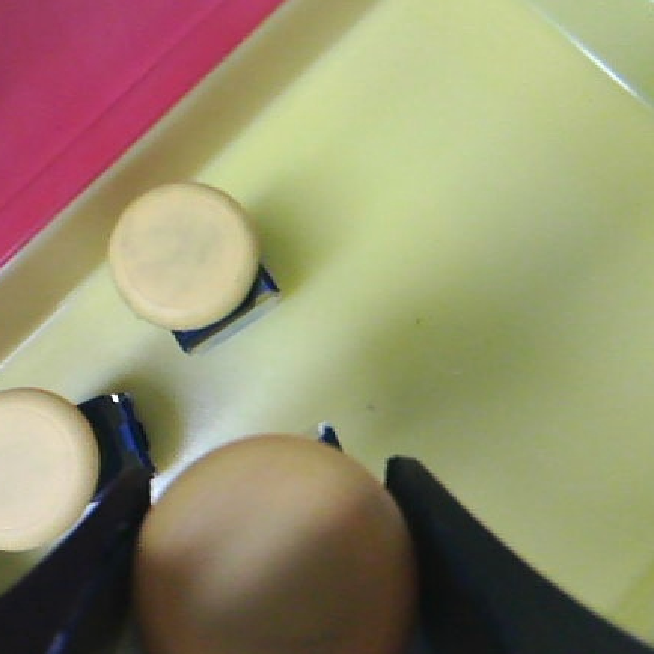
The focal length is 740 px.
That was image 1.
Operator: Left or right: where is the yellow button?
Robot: Left.
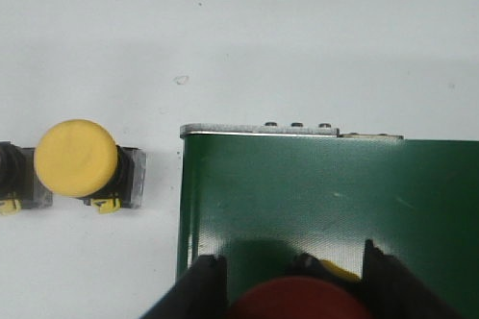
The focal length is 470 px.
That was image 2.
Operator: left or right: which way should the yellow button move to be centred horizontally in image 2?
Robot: Right.
